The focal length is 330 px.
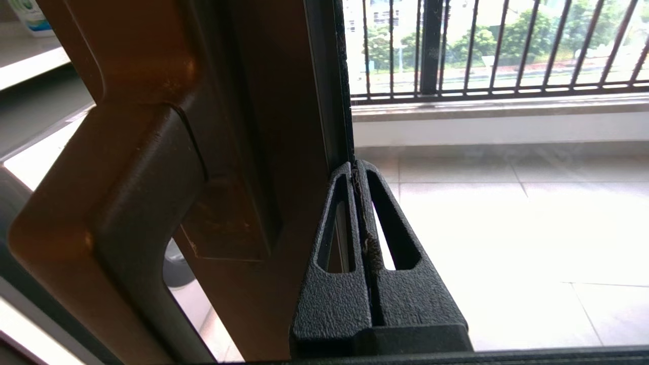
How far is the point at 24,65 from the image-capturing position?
2.414ft

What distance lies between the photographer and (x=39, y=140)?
0.598 m

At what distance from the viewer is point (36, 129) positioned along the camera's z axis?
0.605 metres

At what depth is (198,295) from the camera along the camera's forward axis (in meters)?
1.086

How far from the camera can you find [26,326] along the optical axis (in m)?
0.591

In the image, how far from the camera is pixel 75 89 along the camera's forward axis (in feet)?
2.375

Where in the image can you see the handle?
(107,213)

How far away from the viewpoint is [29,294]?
1.969 feet
